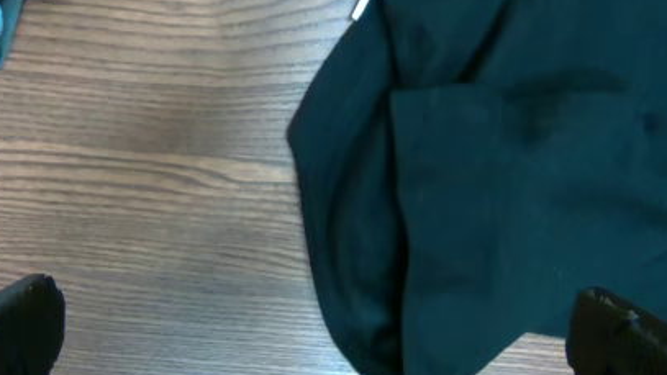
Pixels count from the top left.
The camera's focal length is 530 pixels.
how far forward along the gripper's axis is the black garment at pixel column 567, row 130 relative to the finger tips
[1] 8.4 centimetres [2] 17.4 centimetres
[2] 17.4 centimetres

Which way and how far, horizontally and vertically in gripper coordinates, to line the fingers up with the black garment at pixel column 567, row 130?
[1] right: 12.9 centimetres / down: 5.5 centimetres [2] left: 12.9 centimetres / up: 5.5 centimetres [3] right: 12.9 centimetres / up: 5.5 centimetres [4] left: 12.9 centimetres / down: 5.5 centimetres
[1] right: 12.9 centimetres / down: 5.5 centimetres

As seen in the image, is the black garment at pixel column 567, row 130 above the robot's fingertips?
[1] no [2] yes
[2] yes

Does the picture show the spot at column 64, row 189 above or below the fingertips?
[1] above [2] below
[1] above

